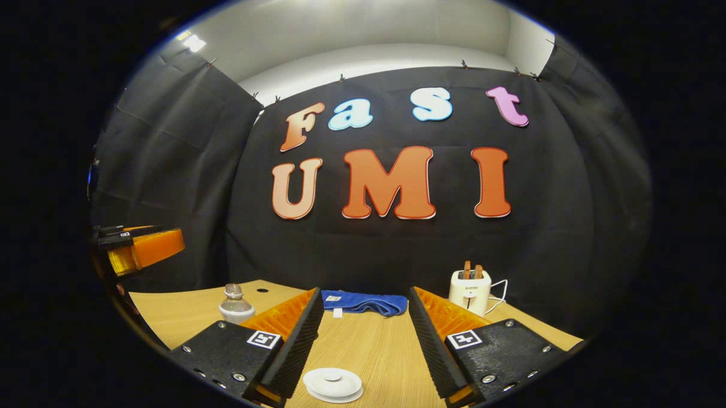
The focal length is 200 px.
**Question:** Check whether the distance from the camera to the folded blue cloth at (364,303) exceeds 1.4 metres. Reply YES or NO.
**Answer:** NO

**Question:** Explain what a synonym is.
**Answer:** A synonym is a word that has the same or nearly the same meaning as another word.

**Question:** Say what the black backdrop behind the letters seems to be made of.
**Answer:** Fabric

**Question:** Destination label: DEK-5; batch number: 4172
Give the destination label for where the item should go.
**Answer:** DEK-5

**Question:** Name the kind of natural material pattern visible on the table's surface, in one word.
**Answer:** Woodgrain

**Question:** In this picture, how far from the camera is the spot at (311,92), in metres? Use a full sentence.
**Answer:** The photo places the spot at (311,92) at a depth of 1.126 metres.

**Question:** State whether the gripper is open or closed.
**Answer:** The gripper is open.

